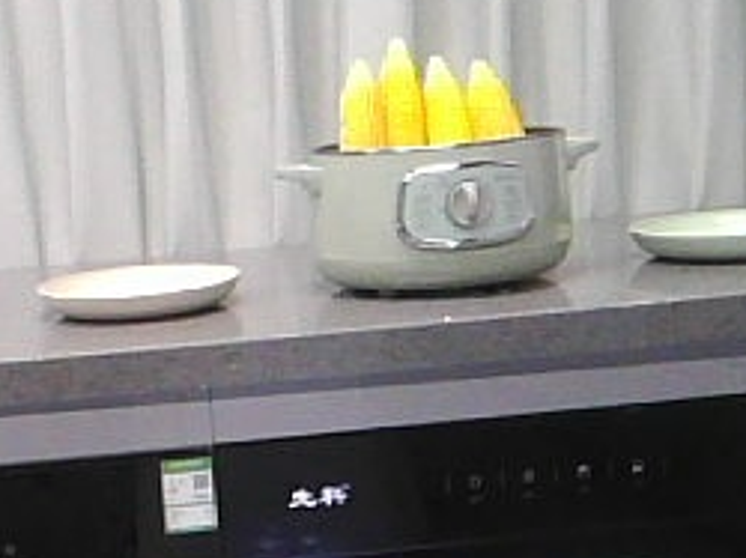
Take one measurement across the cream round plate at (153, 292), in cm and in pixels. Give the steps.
Physical span ≈ 19.6 cm
Endpoints: (37, 292), (234, 292)
Span in the image = 234 - 37 = 197 px
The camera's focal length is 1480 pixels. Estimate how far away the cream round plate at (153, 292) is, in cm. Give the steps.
Distance from the camera = focal length · physical span / span in the image = 1480 · 19.6 / 197 = 147.2 cm
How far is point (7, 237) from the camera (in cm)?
181.3
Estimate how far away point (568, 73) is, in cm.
179.9
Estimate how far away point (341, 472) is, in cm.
125.4
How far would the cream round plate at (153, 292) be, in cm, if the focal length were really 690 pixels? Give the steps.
Distance from the camera = focal length · physical span / span in the image = 690 · 19.6 / 197 = 68.6 cm
